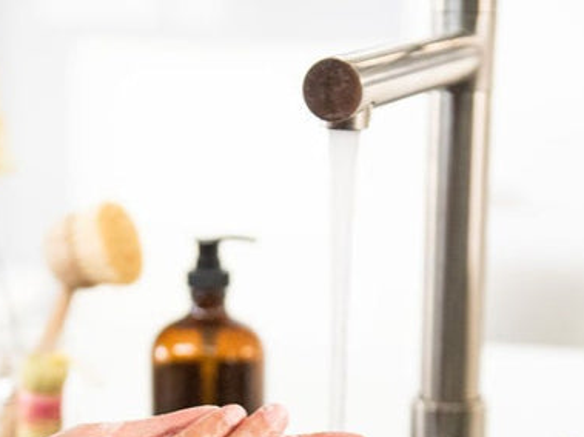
### How far into the scene is the soap pump nozzle, counting from the camera, in centimeters? Round it. Digits only.
135

### Ignore everything else; how wide is the amber glass soap dispenser, in centimeters? Round it. Digits only.
7

### Find the true width of the faucet spout at <387, 77>. Use centimeters. Round it. Digits only.
3

### Now determine: the amber glass soap dispenser or the faucet spout at <387, 77>, which is farther from the camera?
amber glass soap dispenser

### Determine the distance from the soap pump nozzle at <211, 263> to the faucet spout at <387, 77>. Use centimeters. Round it. Digits only.
23

